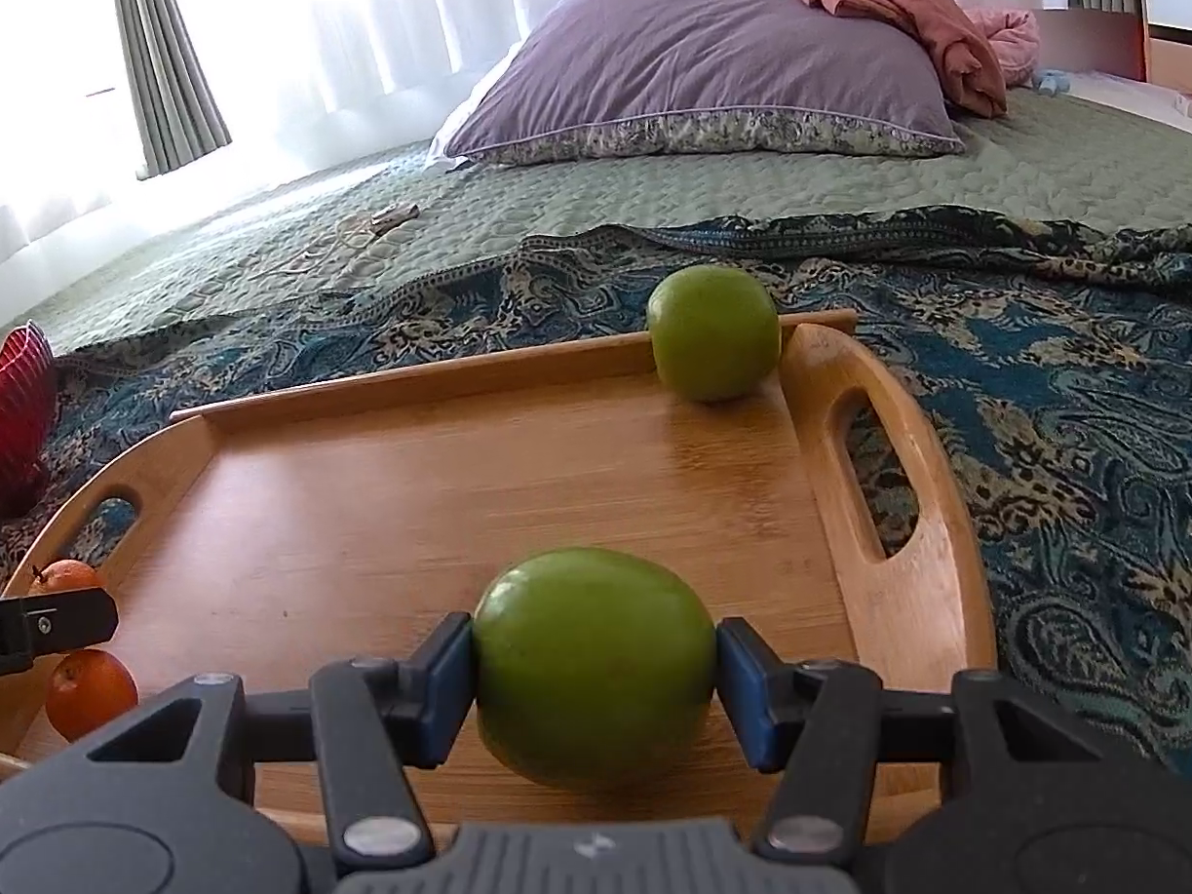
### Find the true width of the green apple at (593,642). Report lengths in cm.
4.1

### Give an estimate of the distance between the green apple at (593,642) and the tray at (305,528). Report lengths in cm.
20.4

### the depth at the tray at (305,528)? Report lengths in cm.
28.3

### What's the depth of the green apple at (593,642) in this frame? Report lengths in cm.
11.8

